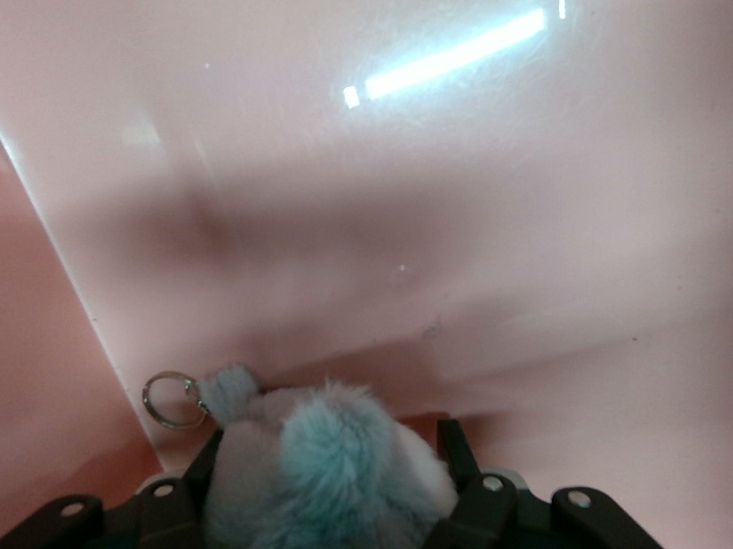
Query: distance gripper fingertips→the bluish plush keychain at 326,463? (Unit: centimetres)
Result: 4.7
